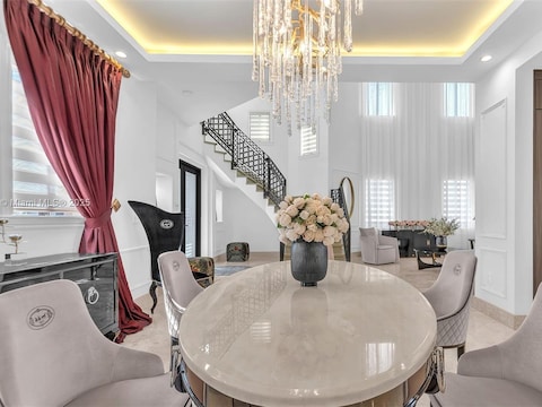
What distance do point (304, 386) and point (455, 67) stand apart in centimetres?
379

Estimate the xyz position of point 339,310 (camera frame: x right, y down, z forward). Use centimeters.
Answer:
(26, 39, 117)

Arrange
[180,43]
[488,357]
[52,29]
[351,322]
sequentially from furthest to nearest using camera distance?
[180,43] → [52,29] → [488,357] → [351,322]

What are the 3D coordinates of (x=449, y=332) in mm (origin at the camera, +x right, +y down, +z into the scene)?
(987, 711, 1662)

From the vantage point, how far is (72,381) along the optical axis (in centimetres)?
123

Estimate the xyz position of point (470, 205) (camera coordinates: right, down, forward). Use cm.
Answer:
(566, 5, 849)

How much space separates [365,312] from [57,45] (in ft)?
10.1

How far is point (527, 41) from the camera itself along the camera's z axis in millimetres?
2766

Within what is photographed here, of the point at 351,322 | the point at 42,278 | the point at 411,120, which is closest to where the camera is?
the point at 351,322

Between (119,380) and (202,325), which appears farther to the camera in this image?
(119,380)

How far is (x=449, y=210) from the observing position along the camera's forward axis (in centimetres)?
854

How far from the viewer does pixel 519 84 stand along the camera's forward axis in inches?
115

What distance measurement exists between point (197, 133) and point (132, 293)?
358 cm

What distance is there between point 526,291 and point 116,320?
3.83 m

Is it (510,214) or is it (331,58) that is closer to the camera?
(331,58)

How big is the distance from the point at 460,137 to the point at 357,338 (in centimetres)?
959

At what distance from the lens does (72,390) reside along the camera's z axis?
1224 millimetres

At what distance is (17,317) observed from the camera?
3.74 ft

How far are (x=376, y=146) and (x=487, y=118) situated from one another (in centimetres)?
542

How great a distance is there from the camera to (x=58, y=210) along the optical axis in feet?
9.52

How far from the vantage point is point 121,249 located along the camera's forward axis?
12.6 feet

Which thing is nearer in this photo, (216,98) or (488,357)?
(488,357)

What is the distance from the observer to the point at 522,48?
2.86 meters
